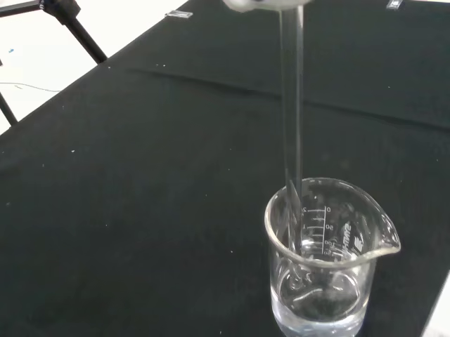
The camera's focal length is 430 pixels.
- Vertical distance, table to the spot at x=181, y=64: 0.0 inches
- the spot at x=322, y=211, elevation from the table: 2.8 inches
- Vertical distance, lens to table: 11.3 inches
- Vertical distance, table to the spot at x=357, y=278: 2.4 inches
